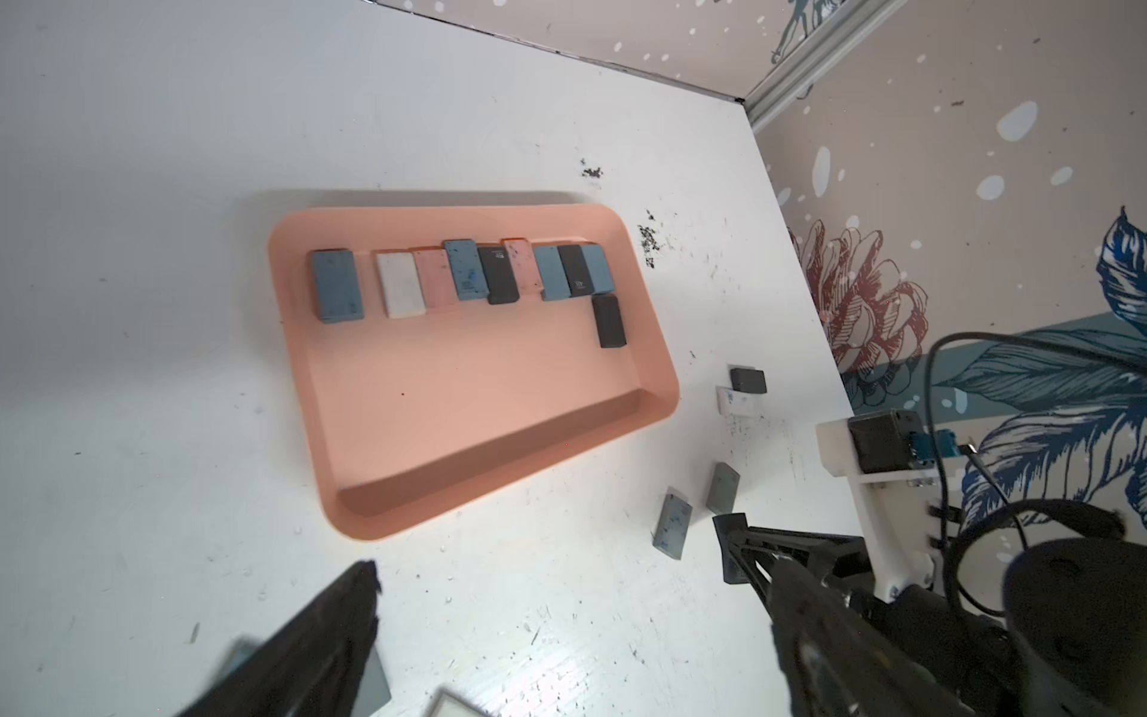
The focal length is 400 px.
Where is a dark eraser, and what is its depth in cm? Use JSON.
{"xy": [607, 312], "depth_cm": 37.1}
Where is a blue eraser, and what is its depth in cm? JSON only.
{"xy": [472, 287], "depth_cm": 30.9}
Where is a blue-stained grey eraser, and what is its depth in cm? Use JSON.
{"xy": [332, 264], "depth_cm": 26.7}
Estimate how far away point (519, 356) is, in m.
0.325
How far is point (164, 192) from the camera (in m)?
0.243
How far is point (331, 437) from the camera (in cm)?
25.0
